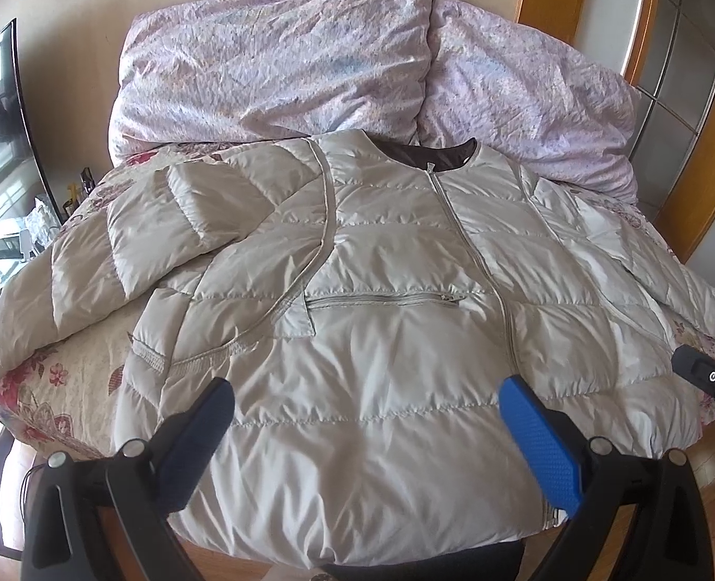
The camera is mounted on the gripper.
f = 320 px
Query: Can you tell how far pixel (367, 227) is from the camera?
A: 444 mm B: 301 mm
Result: B
Query: Pixel (193, 123) is how far from the camera?
A: 709 mm B: 466 mm C: 306 mm D: 201 mm
Result: B
Query: What's the camera's distance to pixel (111, 310)?
A: 242 mm B: 119 mm
Result: A
